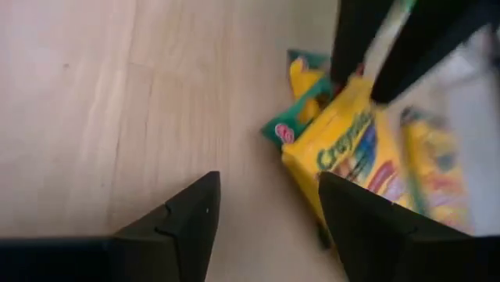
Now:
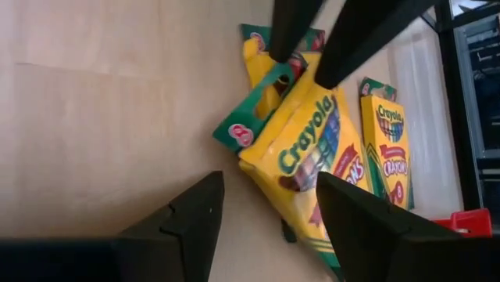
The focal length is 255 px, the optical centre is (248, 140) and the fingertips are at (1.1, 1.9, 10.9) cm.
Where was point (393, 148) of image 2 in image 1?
[442, 178]
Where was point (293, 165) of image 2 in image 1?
[330, 165]
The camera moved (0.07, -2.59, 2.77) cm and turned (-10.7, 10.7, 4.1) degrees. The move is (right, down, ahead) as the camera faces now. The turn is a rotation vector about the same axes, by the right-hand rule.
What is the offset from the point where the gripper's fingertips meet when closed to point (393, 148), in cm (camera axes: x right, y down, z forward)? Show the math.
In image 1: (442, 178)
Lens distortion: small
Without the rotation = (442, 178) rotated by (10.7, -10.7, -4.1) degrees = (375, 118)
Shift in y = 118 - 148 = -30 px
Pixels from centre = 118 - 140 = -22 px
Depth = (focal length × move down - pixels from centre × move ahead) / shift = (255 × (-2.59) - (-22) × 2.77) / (-30) = (-660.45 - (-60.94)) / (-30) = -599.51 / (-30) = 20.0 cm
Right of the camera = (x - centre x) × depth / focal length = (393 - 248) × 20.0 / 255 = 11.4 cm
Down from the camera = (y - centre y) × depth / focal length = (148 - 140) × 20.0 / 255 = 0.6 cm
Offset = (right, down, depth) - fingertips = (11.4, 0.6, 20.0) - (1.1, 1.9, 10.9) = (10.3, -1.3, 9.1) cm
Between the fingers? no
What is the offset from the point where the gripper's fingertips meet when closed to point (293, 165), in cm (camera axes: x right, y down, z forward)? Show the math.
In image 1: (330, 165)
Lens distortion: small
Without the rotation = (330, 165) rotated by (10.7, -10.7, -4.1) degrees = (280, 113)
Shift in y = 113 - 165 = -52 px
Pixels from centre = 113 - 140 = -27 px
Depth = (focal length × move down - pixels from centre × move ahead) / shift = (255 × (-2.59) - (-27) × 2.77) / (-52) = (-660.45 - (-74.79)) / (-52) = -585.66 / (-52) = 11.3 cm
Right of the camera = (x - centre x) × depth / focal length = (293 - 248) × 11.3 / 255 = 2.0 cm
Down from the camera = (y - centre y) × depth / focal length = (165 - 140) × 11.3 / 255 = 1.1 cm
Offset = (right, down, depth) - fingertips = (2.0, 1.1, 11.3) - (1.1, 1.9, 10.9) = (0.9, -0.8, 0.4) cm
Between the fingers? maybe
